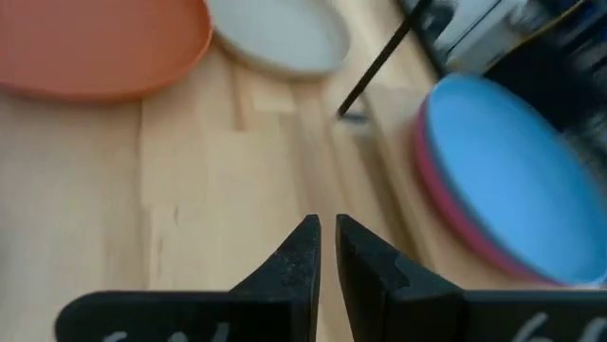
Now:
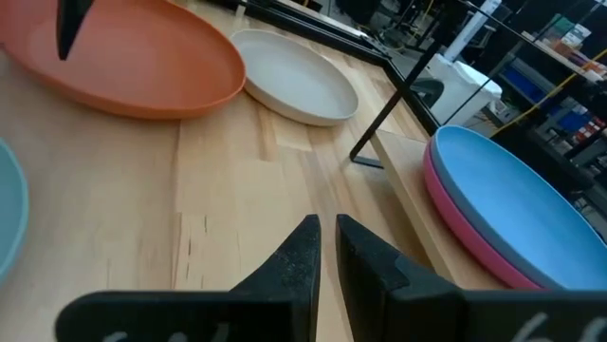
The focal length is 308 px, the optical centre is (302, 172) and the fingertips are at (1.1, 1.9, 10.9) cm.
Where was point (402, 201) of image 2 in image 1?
[389, 172]
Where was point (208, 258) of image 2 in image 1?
[181, 254]
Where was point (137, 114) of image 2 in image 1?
[87, 100]
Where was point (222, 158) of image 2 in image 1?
[192, 135]
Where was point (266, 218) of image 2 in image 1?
[242, 202]
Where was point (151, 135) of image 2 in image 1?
[109, 118]
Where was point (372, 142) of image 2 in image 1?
[361, 101]
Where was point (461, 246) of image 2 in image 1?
[445, 222]
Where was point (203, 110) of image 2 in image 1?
[166, 84]
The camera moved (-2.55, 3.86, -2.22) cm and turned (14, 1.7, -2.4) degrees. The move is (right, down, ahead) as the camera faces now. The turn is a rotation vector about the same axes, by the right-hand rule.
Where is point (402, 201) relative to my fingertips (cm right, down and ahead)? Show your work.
In image 1: (389, 172)
Lens distortion: small
Without the rotation = (389, 172) rotated by (-14, -1.7, 2.4) degrees = (380, 252)
Shift in y = 252 - 201 = 51 px
Pixels from centre = 252 - 172 = 80 px
Depth = (focal length × move down - pixels from centre × move ahead) / shift = (308 × 3.86 - 80 × (-2.22)) / 51 = (1188.88 - (-177.6)) / 51 = 1366.48 / 51 = 26.8 cm
Right of the camera = (x - centre x) × depth / focal length = (402 - 302) × 26.8 / 308 = 8.7 cm
Down from the camera = (y - centre y) × depth / focal length = (201 - 172) × 26.8 / 308 = 2.5 cm
From the fingertips = (right, down, depth) - fingertips = (8.7, 2.5, 26.8) - (1.1, 1.9, 10.9) = (7.6, 0.6, 15.9) cm
Between the fingers? no
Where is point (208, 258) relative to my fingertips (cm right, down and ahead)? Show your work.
In image 1: (181, 254)
Lens distortion: small
Without the rotation = (181, 254) rotated by (-14, -1.7, 2.4) degrees = (152, 338)
Shift in y = 338 - 258 = 80 px
Pixels from centre = 338 - 172 = 166 px
Depth = (focal length × move down - pixels from centre × move ahead) / shift = (308 × 3.86 - 166 × (-2.22)) / 80 = (1188.88 - (-368.52)) / 80 = 1557.4 / 80 = 19.5 cm
Right of the camera = (x - centre x) × depth / focal length = (208 - 302) × 19.5 / 308 = -6.0 cm
Down from the camera = (y - centre y) × depth / focal length = (258 - 172) × 19.5 / 308 = 5.4 cm
From the fingertips = (right, down, depth) - fingertips = (-6.0, 5.4, 19.5) - (1.1, 1.9, 10.9) = (-7.1, 3.5, 8.6) cm
Between the fingers? no
